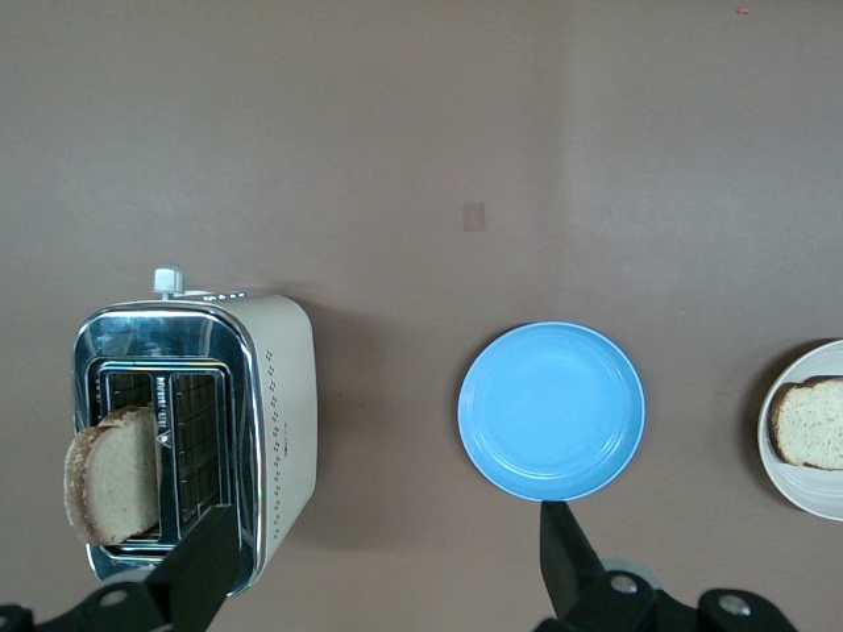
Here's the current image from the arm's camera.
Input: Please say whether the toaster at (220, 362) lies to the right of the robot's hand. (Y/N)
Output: N.
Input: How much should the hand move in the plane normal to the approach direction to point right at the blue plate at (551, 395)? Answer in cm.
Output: Right 14.7 cm and down 5.3 cm.
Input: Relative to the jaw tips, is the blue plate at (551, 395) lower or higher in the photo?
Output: Higher.
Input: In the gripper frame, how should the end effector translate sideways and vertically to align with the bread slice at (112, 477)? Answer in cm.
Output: Left 22.8 cm and down 7.5 cm.
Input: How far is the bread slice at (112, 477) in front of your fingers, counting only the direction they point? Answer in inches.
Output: 8.4 in.
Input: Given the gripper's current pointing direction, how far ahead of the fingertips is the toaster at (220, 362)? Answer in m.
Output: 0.230 m.
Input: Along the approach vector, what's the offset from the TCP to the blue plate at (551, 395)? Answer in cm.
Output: 39.3 cm.
